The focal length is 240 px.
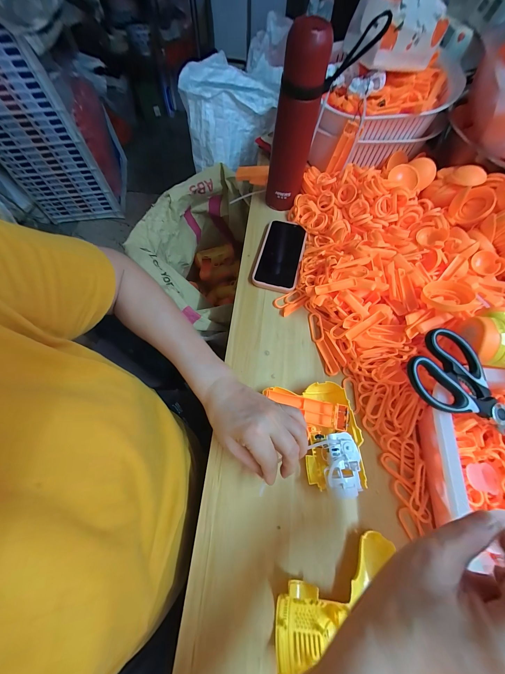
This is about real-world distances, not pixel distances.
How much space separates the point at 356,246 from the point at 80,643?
1.689 ft

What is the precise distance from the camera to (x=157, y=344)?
0.310m

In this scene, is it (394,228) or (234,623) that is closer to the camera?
(234,623)

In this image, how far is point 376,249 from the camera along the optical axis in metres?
0.385

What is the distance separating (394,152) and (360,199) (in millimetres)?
176

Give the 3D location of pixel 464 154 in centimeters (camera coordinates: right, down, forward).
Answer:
(41.7, -35.9, 46.4)

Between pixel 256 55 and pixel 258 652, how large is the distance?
61.60 inches

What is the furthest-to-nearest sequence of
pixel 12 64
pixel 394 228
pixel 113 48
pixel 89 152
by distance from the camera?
1. pixel 113 48
2. pixel 89 152
3. pixel 12 64
4. pixel 394 228

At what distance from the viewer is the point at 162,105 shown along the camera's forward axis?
201.3 centimetres

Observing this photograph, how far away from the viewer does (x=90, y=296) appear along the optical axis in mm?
255

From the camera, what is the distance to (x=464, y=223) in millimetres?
404

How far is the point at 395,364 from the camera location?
340 mm

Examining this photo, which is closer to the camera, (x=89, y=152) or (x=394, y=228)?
(x=394, y=228)

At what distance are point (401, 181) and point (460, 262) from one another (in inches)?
7.54

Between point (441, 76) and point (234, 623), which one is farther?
point (441, 76)

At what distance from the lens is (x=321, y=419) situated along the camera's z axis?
32.4 centimetres

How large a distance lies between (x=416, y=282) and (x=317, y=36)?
1.132 ft

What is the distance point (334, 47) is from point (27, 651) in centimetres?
86.1

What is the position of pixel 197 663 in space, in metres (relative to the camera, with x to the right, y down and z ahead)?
(-0.057, 0.338, 0.244)

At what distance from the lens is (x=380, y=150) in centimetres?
48.6

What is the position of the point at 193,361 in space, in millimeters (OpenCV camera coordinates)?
(-73, 30, 291)

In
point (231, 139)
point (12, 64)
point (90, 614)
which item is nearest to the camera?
point (90, 614)

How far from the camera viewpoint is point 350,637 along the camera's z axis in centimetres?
16.0
